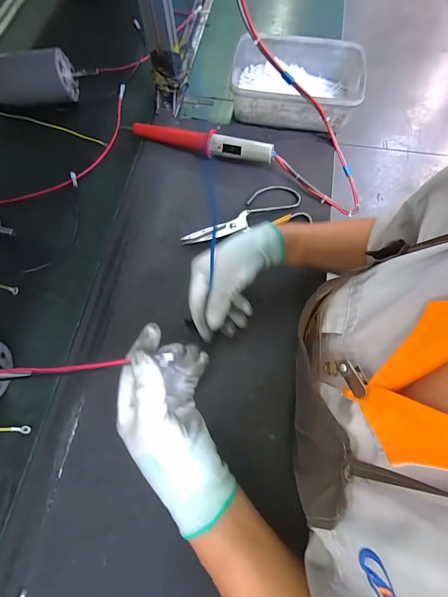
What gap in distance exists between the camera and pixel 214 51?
2.086ft

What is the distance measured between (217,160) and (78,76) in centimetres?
32.8

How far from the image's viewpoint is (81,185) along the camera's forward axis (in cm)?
50.1

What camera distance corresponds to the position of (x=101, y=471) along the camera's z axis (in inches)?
14.49

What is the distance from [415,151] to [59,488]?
191.0cm

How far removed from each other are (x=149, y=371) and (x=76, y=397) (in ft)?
0.606

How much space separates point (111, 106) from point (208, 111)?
8.36 inches

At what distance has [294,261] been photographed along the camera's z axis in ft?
1.258

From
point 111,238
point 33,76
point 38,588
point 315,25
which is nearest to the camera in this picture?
point 38,588

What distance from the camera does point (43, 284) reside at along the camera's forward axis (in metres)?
0.443

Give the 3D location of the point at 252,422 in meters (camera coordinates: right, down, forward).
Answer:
(0.036, 0.159, 0.379)

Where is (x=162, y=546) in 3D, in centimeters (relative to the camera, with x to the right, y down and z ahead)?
(-7.1, 28.6, 34.1)

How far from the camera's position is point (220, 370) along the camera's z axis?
15.68 inches

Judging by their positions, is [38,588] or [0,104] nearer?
[38,588]

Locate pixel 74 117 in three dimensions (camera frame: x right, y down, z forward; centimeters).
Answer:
(-30.4, -36.8, 60.0)

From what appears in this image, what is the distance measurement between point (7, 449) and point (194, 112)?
0.617 metres

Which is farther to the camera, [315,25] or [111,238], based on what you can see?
[315,25]

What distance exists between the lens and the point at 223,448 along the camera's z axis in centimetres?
36.3

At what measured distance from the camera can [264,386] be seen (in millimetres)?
393

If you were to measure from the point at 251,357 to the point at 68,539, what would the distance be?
29.6 centimetres

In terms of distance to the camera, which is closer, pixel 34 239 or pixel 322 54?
pixel 34 239

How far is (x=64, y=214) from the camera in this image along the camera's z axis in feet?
1.591

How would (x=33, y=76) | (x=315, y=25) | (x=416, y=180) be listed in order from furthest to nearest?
(x=416, y=180) → (x=315, y=25) → (x=33, y=76)
